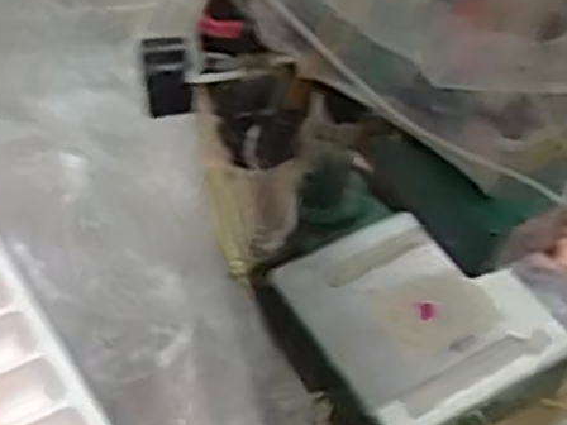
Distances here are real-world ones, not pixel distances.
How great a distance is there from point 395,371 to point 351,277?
2.39 inches

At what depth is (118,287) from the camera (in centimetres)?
44.4

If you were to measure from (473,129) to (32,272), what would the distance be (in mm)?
216

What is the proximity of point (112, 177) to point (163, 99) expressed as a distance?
4.7cm

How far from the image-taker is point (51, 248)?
17.62 inches

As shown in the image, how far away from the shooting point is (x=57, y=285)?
0.442m

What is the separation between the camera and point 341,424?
19.64 inches

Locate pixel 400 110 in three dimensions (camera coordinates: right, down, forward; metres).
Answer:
(0.045, -0.039, 0.370)

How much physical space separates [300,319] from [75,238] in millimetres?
138

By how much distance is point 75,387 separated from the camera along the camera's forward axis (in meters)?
0.421

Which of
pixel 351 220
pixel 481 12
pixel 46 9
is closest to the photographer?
pixel 481 12

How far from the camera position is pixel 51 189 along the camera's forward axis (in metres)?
0.462

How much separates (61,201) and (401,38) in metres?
0.214

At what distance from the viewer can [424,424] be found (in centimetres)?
48.2

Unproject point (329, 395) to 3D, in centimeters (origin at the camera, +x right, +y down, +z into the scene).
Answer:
(2.4, 9.6, 50.4)

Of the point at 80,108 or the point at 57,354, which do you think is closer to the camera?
the point at 57,354

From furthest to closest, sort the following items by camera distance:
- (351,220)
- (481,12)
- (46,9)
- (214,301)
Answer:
1. (46,9)
2. (351,220)
3. (214,301)
4. (481,12)

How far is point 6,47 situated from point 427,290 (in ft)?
1.095

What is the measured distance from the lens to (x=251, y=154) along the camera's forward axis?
0.431m

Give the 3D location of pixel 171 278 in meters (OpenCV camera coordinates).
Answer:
(-0.054, 0.032, 0.460)

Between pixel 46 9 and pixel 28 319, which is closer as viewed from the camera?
pixel 28 319

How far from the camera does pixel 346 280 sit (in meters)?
0.533
